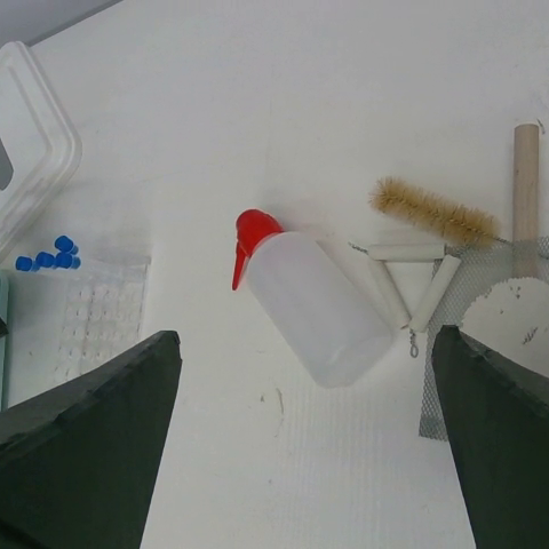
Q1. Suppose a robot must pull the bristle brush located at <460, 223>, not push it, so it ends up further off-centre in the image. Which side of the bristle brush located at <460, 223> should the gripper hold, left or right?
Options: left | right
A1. right

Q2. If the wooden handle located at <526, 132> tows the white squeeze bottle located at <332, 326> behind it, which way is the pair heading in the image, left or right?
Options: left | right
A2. right

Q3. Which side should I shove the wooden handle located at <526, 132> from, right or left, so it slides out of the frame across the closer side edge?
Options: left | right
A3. left

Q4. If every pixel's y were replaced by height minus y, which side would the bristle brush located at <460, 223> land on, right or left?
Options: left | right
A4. right

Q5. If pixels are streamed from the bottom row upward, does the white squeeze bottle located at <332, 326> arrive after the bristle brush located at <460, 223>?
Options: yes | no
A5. no

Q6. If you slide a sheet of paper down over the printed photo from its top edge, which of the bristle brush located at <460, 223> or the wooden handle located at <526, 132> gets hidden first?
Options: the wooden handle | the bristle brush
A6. the wooden handle

